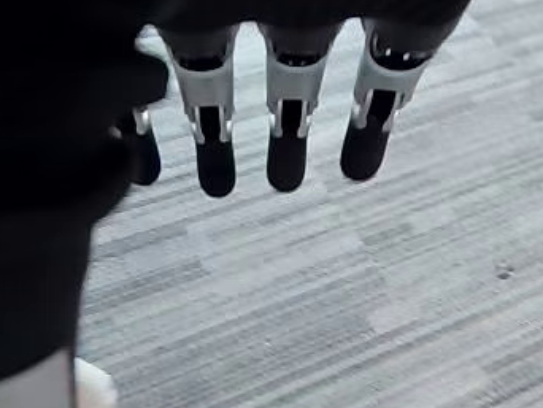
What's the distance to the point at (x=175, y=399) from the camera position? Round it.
56 centimeters
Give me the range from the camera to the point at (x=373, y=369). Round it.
60 centimeters
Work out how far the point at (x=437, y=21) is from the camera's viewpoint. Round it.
9 centimeters
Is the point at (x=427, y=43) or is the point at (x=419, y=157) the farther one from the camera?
the point at (x=419, y=157)
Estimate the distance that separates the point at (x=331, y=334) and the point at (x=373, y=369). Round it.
7 centimeters
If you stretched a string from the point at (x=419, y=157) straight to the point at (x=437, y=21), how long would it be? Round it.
74 centimeters
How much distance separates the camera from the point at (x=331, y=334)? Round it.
62 centimeters
